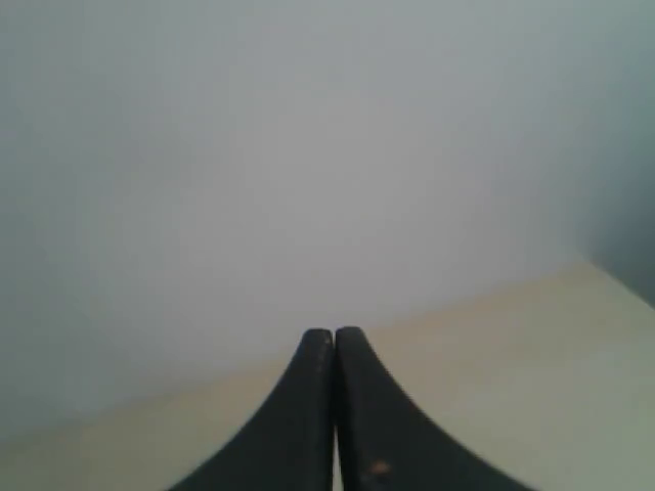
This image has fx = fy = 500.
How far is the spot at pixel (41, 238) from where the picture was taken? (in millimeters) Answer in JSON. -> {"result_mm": 524}
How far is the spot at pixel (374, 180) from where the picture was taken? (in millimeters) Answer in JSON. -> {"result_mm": 564}
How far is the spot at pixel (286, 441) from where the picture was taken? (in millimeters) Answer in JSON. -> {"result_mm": 73}
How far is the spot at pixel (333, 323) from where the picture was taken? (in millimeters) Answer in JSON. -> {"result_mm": 656}
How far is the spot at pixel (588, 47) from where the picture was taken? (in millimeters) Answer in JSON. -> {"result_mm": 536}
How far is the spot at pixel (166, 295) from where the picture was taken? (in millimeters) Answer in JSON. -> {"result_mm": 584}
